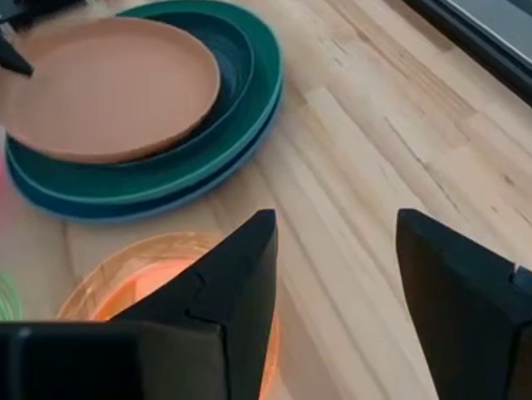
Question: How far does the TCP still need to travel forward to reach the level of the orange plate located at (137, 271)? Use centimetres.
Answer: 18.8

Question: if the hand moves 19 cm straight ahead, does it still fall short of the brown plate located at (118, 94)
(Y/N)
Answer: Y

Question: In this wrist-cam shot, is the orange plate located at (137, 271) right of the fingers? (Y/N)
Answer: N

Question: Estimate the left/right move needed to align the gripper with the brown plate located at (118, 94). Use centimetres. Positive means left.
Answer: 17.6

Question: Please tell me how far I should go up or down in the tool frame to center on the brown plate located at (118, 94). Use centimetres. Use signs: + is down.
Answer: 4.8

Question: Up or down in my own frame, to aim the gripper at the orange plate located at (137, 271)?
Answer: down

